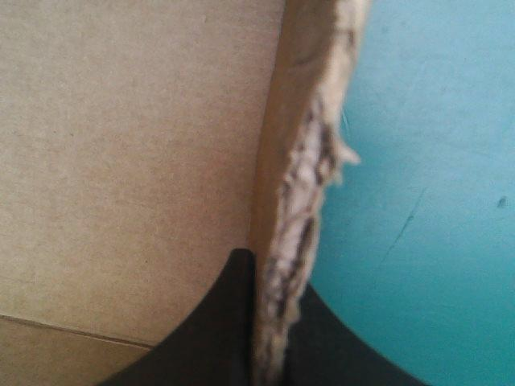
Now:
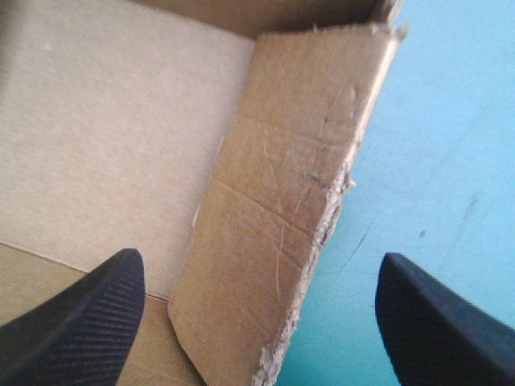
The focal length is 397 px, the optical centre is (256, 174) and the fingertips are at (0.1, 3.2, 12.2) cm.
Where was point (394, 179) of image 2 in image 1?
[453, 130]
